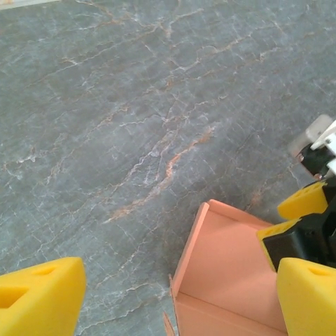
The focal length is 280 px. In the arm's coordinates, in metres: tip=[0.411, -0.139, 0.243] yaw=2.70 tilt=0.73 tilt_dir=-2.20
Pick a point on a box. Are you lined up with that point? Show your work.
Box: at (223, 260)
Spot straight below the gripper: (151, 252)
Error right in the picture ≈ 0.083 m
Error up in the picture ≈ -0.010 m
Picture right, in the arm's axes = (cos(yaw), sin(yaw)) = (cos(2.70), sin(2.70)) = (-0.904, 0.427)
Picture up, in the arm's axes = (-sin(yaw), cos(yaw)) = (-0.427, -0.904)
Move = error right * picture right + error up * picture up = 0.083 * (-0.904, 0.427) + (-0.010) * (-0.427, -0.904) = (-0.071, 0.044) m
Target = tip + move = (0.411, -0.139) + (-0.071, 0.044) = (0.340, -0.095) m
Length of the move = sqrt((-0.071)^2 + 0.044^2) = 0.084 m
Lined up (within 0.02 m)? 0.084 >= 0.02, so no
